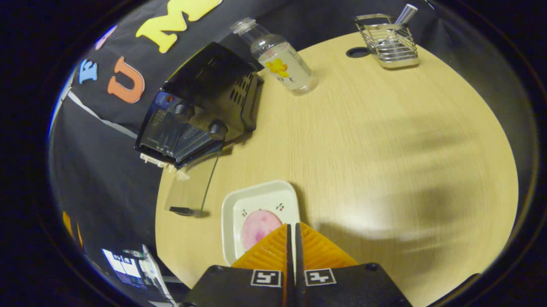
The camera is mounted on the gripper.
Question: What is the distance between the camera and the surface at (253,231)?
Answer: About 7.8 inches.

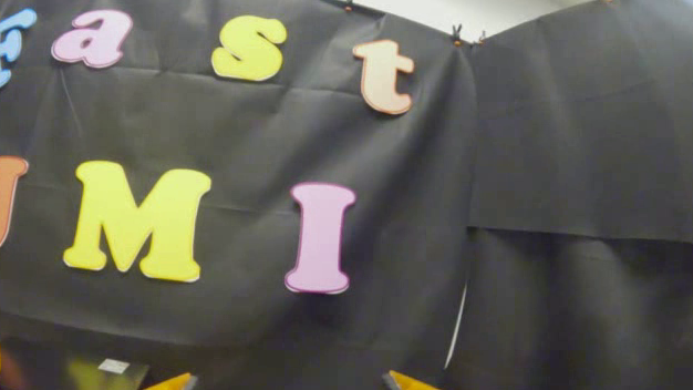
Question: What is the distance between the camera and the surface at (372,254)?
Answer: About 32.6 inches.

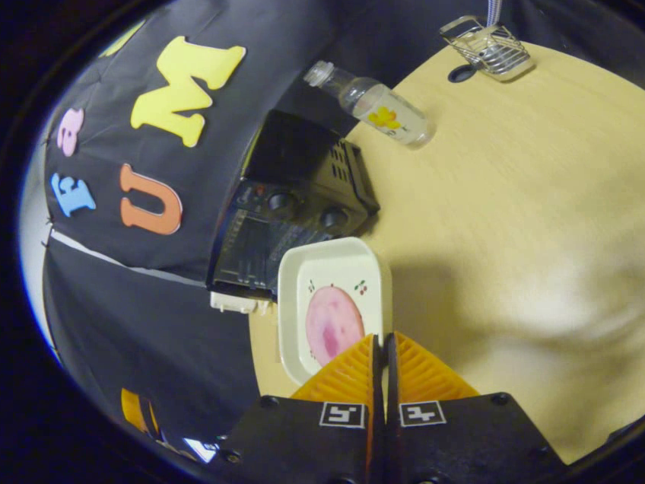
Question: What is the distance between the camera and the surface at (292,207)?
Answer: About 10.3 inches.

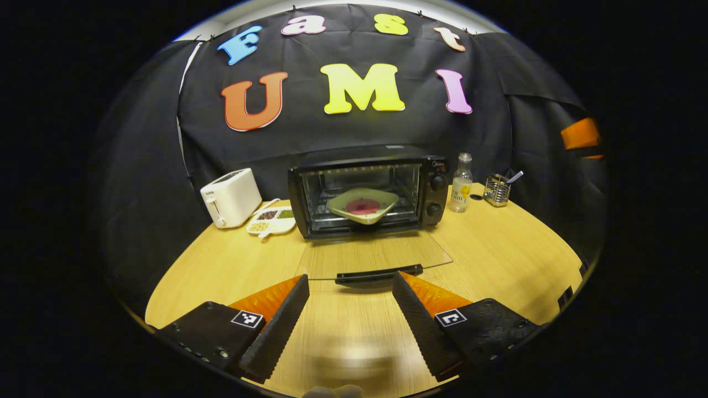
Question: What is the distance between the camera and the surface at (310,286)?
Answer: About 10.1 inches.

